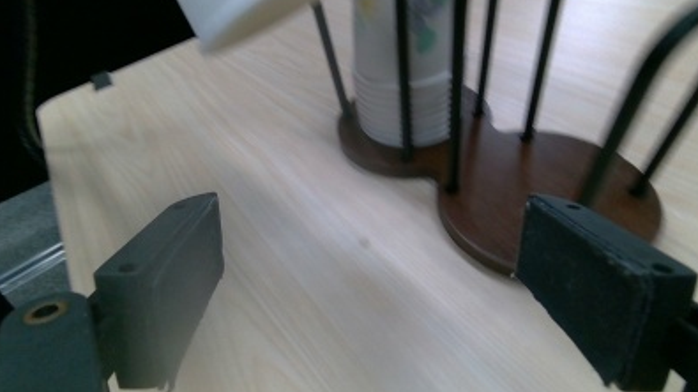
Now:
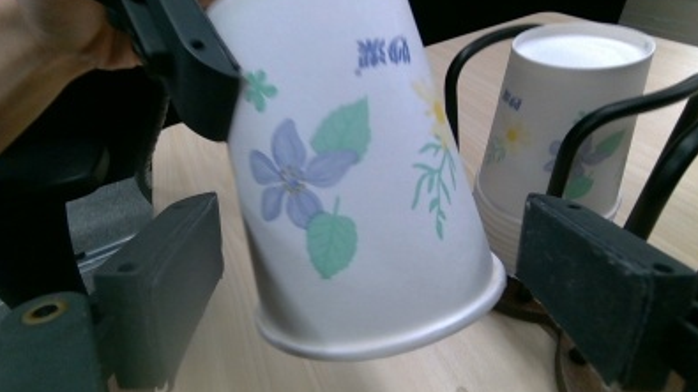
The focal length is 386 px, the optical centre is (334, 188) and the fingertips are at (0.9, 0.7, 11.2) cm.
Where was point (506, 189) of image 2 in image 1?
[371, 58]
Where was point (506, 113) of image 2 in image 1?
out of view
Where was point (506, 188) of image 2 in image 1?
[370, 57]
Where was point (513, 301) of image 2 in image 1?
[397, 163]
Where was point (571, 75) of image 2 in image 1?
out of view
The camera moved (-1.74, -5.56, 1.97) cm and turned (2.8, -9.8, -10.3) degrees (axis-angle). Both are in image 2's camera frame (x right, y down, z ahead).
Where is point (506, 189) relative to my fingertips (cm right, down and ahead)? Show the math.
Match in image 1: (371, 58)
Lens distortion: small
Corrected for the turn = (371, 58) rotated by (-2.8, 9.8, 10.3) degrees = (460, 89)
Parallax in y = 89 − 189 = -100 px
Pixels from centre = 89 − 188 = -99 px
Depth = (focal length × move down − pixels from centre × move ahead) / parallax = (386 × (-5.56) − (-99) × 1.97) / (-100) = (-2146.16 − (-195.03)) / (-100) = -1951.13 / (-100) = 19.5 cm
Right of the camera = (x − centre x) × depth / focal length = (506 − 334) × 19.5 / 386 = 8.7 cm
Down from the camera = (y − centre y) × depth / focal length = (189 − 188) × 19.5 / 386 = 0.1 cm
Offset = (right, down, depth) − fingertips = (8.7, 0.1, 19.5) − (0.9, 0.7, 11.2) = (7.8, -0.6, 8.3) cm
Between the fingers? no
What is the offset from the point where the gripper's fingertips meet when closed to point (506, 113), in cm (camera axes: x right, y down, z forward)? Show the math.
Match in image 1: out of view, so can't triangulate
Estimated depth ≈ 18.2 cm
Right of the camera = (x − centre x) × depth / focal length = (506 − 334) × 18.2 / 386 = 8.1 cm
Down from the camera = (y − centre y) × depth / focal length = (113 − 188) × 18.2 / 386 = -3.5 cm
Offset = (right, down, depth) − fingertips = (8.1, -3.5, 18.2) − (0.9, 0.7, 11.2) = (7.2, -4.2, 7.0) cm
Between the fingers? no
